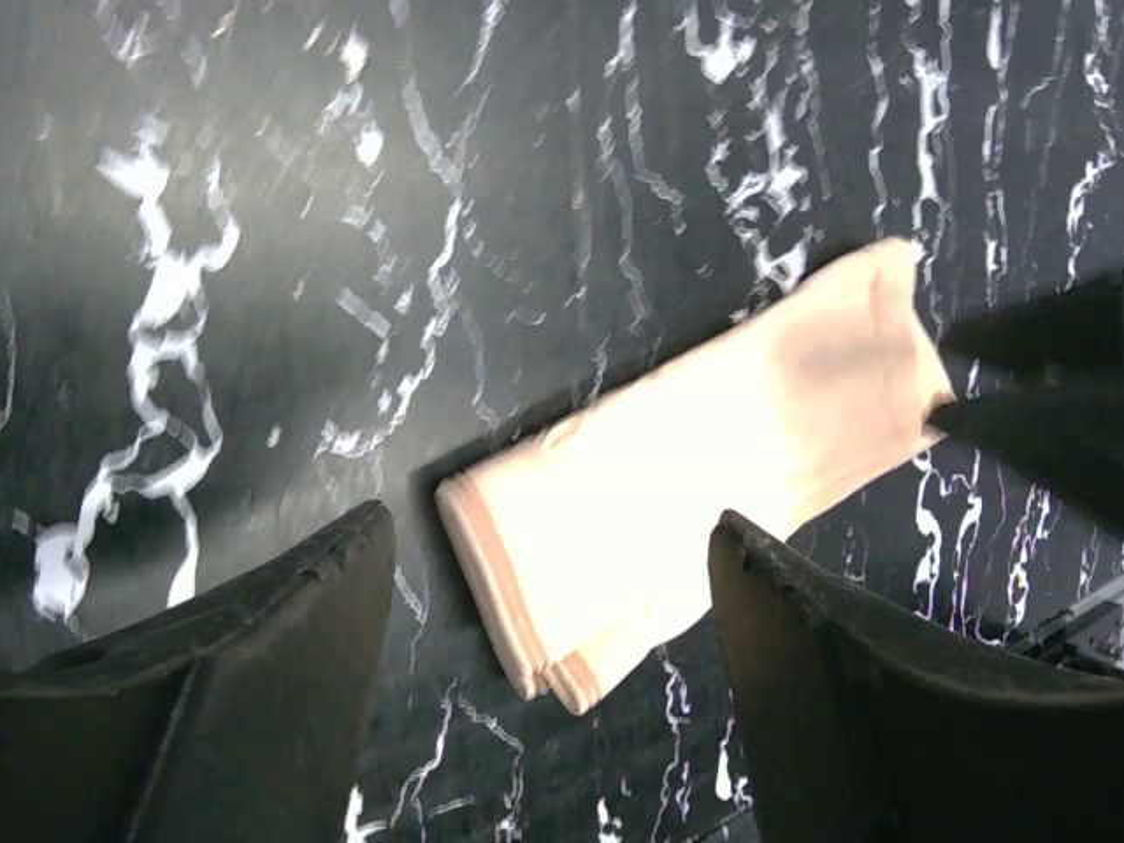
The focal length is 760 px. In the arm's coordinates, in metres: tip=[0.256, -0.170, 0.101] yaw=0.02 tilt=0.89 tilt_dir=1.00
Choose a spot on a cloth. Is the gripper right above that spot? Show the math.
Cloth: pixel (757, 429)
Going straight down, the gripper lands at: (381, 447)
Error right in the picture ≈ 0.143 m
Error up in the picture ≈ -0.007 m, after correcting for the viewing angle (in raw pixels, the point is above the landing spot)
Picture right, in the arm's axes = (cos(yaw), sin(yaw)) = (cos(0.02), sin(0.02)) = (1.000, 0.020)
Picture up, in the arm's axes = (-sin(yaw), cos(yaw)) = (-0.020, 1.000)
Move = error right × picture right + error up × picture up = 0.143 × (1.000, 0.020) + (-0.007) × (-0.020, 1.000) = (0.143, -0.004) m
Goal = tip + move = (0.256, -0.170) + (0.143, -0.004) = (0.399, -0.174) m
Length of the move = √(0.143² + (-0.004)²) = 0.143 m
Lined up (within 0.02 m)? 0.143 ≥ 0.02, so no
